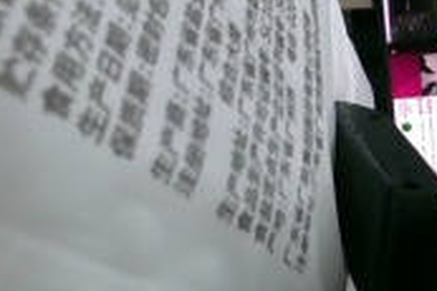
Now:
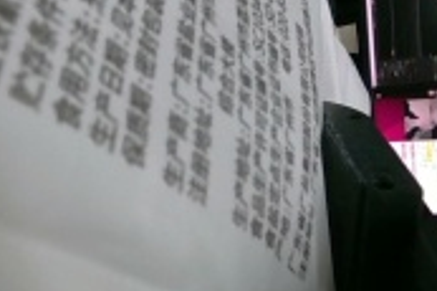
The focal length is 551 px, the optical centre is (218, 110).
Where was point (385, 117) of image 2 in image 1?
[400, 73]
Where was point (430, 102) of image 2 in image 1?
out of view
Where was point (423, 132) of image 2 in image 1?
out of view
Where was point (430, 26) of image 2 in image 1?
out of view
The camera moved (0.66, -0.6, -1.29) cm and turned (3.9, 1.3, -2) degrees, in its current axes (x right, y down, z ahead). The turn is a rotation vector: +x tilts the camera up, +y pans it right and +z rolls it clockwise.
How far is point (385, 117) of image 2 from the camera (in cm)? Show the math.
Same point in image 1: (400, 73)
Lens distortion: small
With the camera's turn undone = (400, 73) rotated by (-3.9, -1.3, 2) degrees = (386, 117)
Parallax in x = 386 - 385 = 1 px, too small to triangulate
Depth by eye ~ 384.5 cm
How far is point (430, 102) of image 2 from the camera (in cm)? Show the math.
Same point in image 1: out of view, so can't triangulate
Depth by eye ~ 376.6 cm
